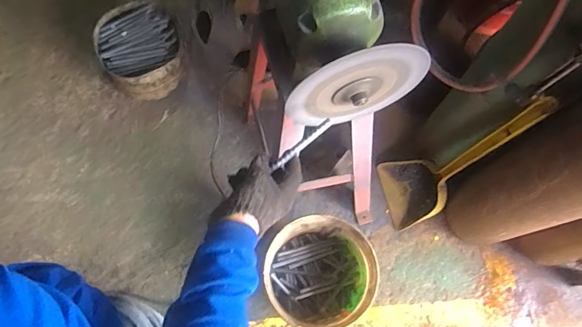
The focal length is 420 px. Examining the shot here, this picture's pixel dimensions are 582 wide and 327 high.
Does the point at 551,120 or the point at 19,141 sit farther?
the point at 19,141

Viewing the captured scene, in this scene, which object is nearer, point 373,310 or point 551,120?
point 551,120

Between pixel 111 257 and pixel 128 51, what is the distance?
684 mm

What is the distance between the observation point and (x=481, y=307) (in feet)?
4.474

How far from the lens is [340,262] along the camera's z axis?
3.971 feet

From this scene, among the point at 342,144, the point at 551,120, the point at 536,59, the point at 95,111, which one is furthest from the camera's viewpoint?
the point at 95,111

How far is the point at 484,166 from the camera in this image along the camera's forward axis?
1249mm

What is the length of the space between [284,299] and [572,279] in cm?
93.9

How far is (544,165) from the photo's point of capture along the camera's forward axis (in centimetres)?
93.4

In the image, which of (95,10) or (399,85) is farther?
(95,10)

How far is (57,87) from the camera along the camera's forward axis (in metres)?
1.487

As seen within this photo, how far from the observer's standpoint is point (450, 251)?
1.405 m

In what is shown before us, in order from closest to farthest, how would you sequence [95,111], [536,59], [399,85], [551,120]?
1. [399,85]
2. [536,59]
3. [551,120]
4. [95,111]

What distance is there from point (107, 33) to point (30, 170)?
0.527m

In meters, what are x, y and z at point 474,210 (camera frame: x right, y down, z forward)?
(0.547, 0.141, 1.261)

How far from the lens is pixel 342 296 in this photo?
1.172 metres

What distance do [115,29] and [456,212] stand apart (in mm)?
1286

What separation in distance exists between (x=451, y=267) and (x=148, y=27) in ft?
4.249

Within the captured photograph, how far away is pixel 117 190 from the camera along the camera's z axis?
141.8 cm

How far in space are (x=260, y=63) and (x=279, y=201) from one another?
62.9 centimetres

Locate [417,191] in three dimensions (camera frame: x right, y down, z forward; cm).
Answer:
(41.9, 9.3, 139.8)

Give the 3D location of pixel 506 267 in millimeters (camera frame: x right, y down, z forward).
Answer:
(713, 343, 1397)

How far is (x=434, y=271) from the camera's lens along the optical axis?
1.387 metres
